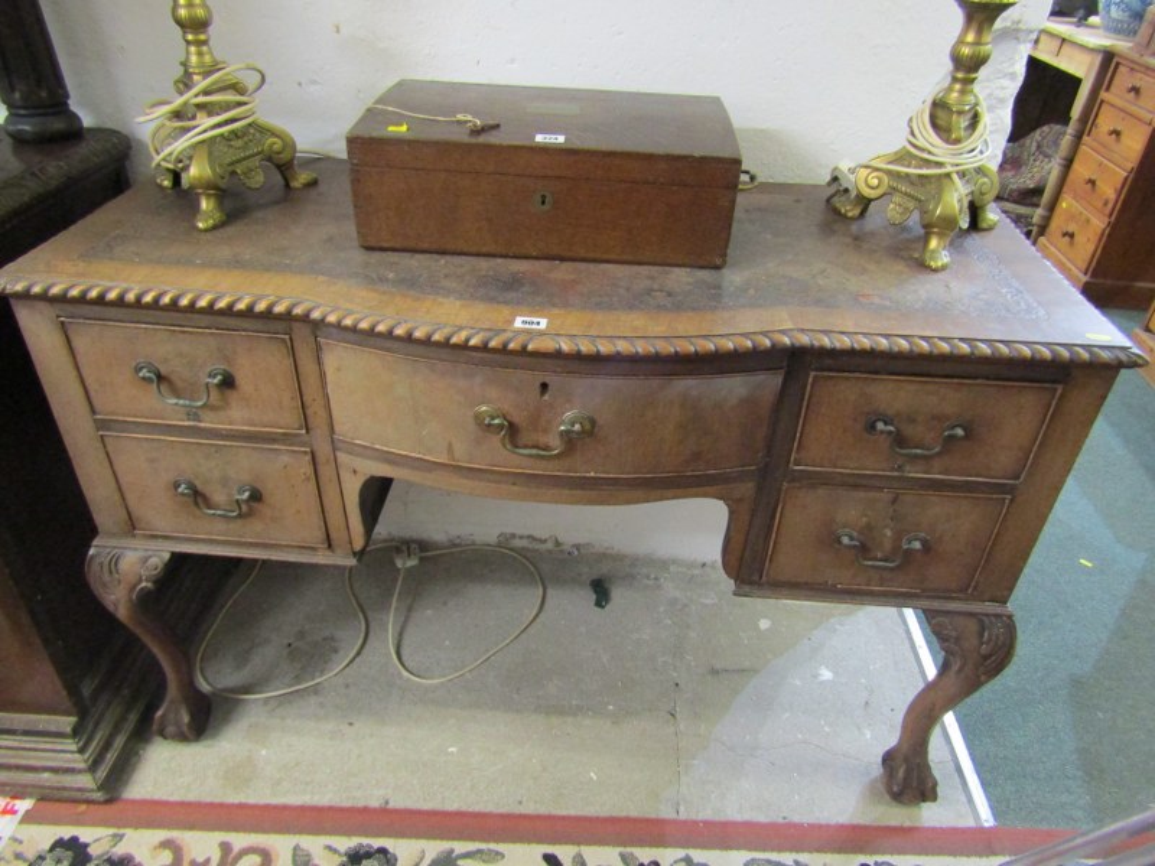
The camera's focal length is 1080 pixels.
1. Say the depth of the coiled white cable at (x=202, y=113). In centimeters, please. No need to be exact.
Around 123 cm
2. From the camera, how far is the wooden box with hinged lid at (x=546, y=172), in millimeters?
Around 1130 mm
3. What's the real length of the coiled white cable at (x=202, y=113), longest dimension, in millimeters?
Around 152 mm
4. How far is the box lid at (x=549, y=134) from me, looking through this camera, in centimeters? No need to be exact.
Around 114 cm
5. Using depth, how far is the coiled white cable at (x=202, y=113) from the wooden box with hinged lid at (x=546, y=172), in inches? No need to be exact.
Around 16 in
